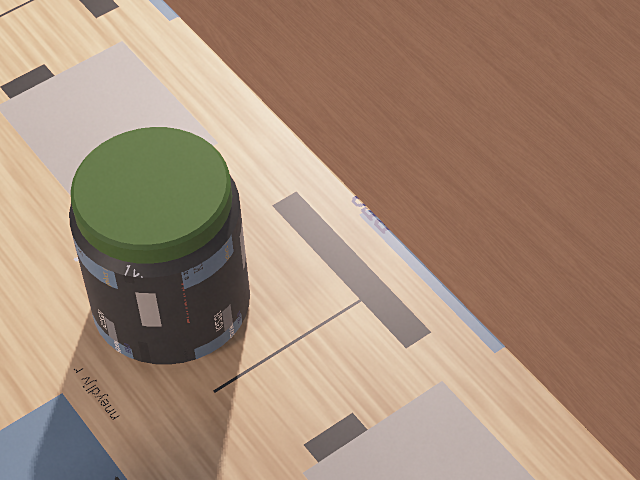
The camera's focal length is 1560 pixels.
Please report the distance between the lens and the jar located at (160, 244). Round it.
Looks like 78cm.
Give me the range from the camera to the point at (460, 98). Round it.
Somewhere near 220cm.
Of the point at (269, 88) and the point at (153, 264), which one is farther from the camera?
The more distant is the point at (269, 88).
How far off is the point at (269, 88) from the jar located at (160, 244)? Round it.
Roughly 146cm.
Could you tell me how far apart the point at (75, 161) and the point at (460, 98) really are? Round it.
Just about 130cm.
